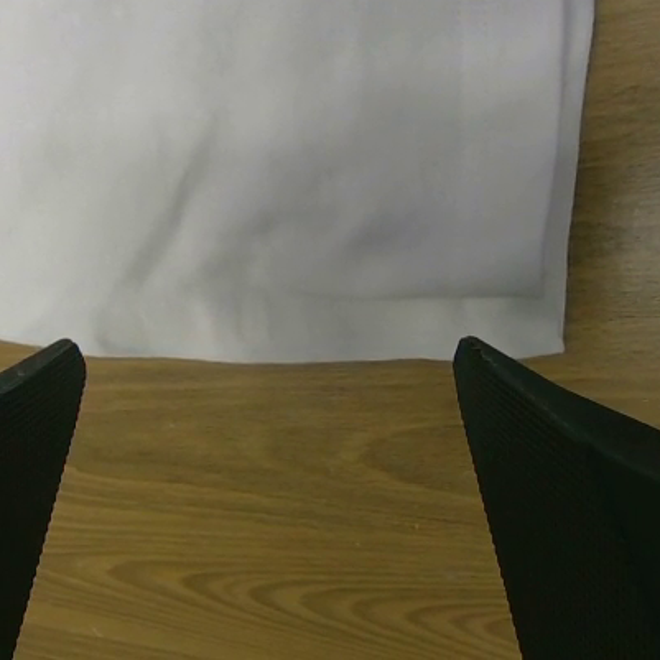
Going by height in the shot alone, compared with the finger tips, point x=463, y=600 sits lower.
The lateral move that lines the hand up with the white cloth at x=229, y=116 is 1.0 centimeters to the left.
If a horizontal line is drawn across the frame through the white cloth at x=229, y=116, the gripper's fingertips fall below it.
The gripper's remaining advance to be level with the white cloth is 6.1 centimeters.
